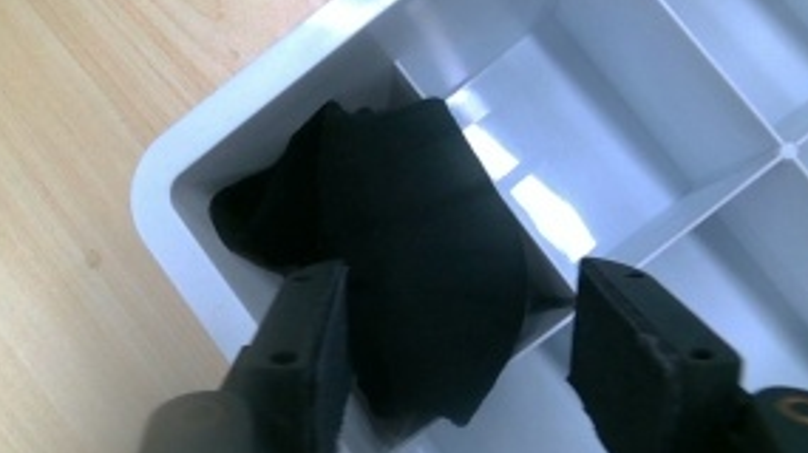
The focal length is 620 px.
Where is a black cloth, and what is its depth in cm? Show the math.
Position in the image: (375, 196)
Edge pixels: (299, 132), (503, 367)
Size in pixels = sqrt((503 - 299)^2 + (367 - 132)^2) = 311 px
Actual size ≈ 7.3 cm
Depth = focal length * actual size / size in pixels = 620 * 7.3 / 311 = 14.6 cm
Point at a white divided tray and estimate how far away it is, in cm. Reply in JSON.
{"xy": [727, 94], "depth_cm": 14.7}
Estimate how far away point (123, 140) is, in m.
0.211
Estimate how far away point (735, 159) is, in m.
0.163
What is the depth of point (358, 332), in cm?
14.5
